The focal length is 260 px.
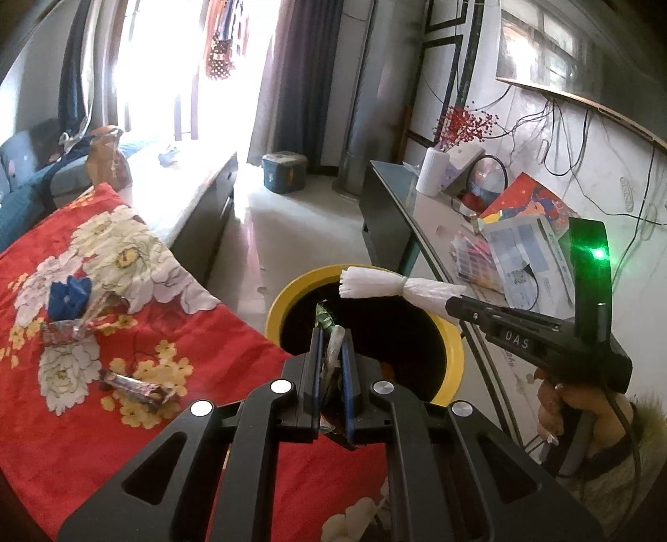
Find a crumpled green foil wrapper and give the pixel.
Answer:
(324, 318)

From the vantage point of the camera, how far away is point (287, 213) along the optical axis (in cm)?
155.9

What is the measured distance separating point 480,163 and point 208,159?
4.067 feet

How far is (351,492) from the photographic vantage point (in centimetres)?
13.0

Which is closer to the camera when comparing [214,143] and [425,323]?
[425,323]

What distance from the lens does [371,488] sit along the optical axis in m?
0.136

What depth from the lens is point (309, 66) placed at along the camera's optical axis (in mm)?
1385

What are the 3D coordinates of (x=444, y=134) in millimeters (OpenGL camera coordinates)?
(469, 579, -881)

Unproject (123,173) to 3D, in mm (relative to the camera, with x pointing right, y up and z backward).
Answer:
(-837, 402, -713)

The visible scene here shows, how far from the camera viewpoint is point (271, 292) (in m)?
1.059

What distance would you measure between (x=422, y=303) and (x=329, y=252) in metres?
1.080

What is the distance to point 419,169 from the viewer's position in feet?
3.842

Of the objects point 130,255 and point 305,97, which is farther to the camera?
point 305,97

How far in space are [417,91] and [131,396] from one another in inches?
82.11

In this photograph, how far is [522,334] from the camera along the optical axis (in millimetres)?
130

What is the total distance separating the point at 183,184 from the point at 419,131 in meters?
1.476

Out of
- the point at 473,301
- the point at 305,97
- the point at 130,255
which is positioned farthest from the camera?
the point at 305,97

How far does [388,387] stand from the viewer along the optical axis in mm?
75
